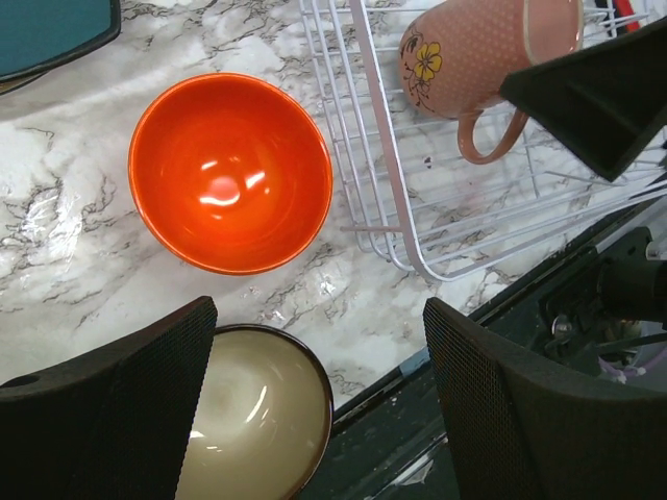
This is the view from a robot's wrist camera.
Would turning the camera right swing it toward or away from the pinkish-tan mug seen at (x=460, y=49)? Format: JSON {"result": "toward"}
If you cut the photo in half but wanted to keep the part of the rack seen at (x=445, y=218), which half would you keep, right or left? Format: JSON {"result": "right"}
